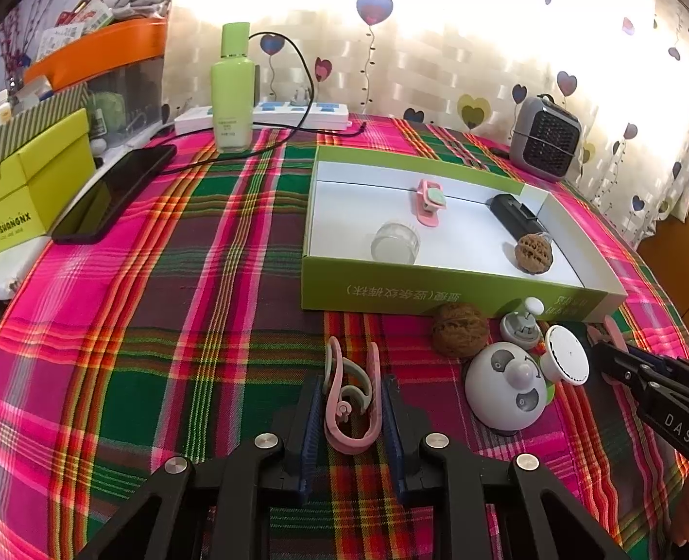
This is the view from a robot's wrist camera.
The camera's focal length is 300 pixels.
Could you check if the surface at (448, 371) is closer to the camera than 7.1 cm? -> Nope.
Give me the depth of the surface at (523, 184). -> 24.9 cm.
Report the depth value at the surface at (236, 310). -> 14.9 cm.
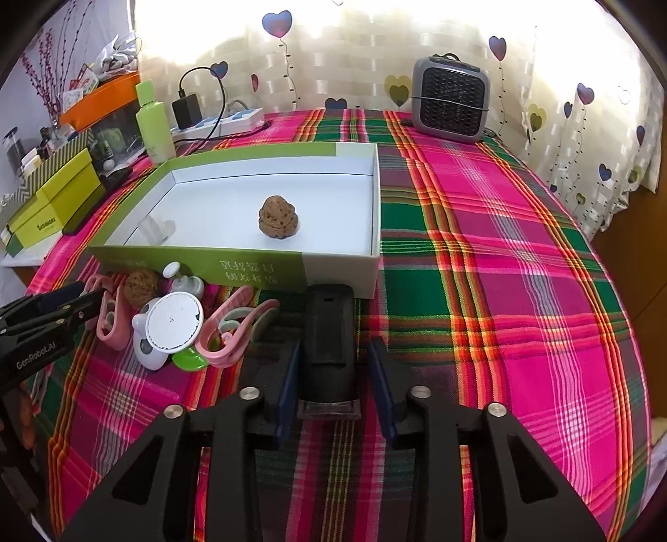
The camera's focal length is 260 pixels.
Could you check if the surface at (358, 215) is closer to the camera than 8 cm? -> Nope.
Give me the depth of the surface at (207, 81). -> 41.5 cm.
Report the depth value at the surface at (358, 133). -> 33.1 cm.
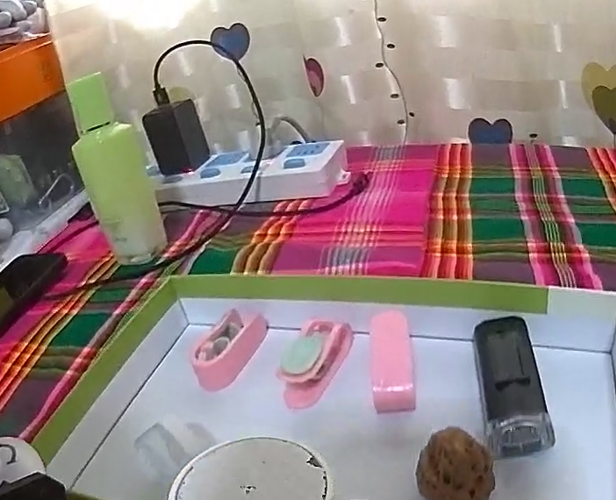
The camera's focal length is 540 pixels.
Could you check if the surface at (304, 366) is closer to the camera than 10 cm? -> Nope.
Give me the depth of the surface at (431, 94). -> 52.5 cm.
Report the depth value at the surface at (16, 195). -> 57.3 cm.
